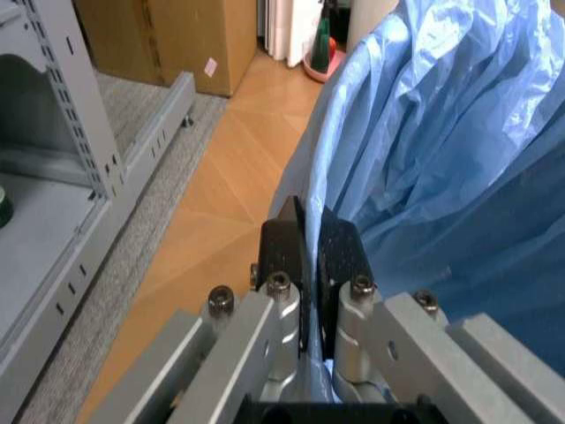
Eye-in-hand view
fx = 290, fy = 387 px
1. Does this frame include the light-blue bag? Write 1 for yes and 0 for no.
1
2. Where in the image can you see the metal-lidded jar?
I can't see the metal-lidded jar here.
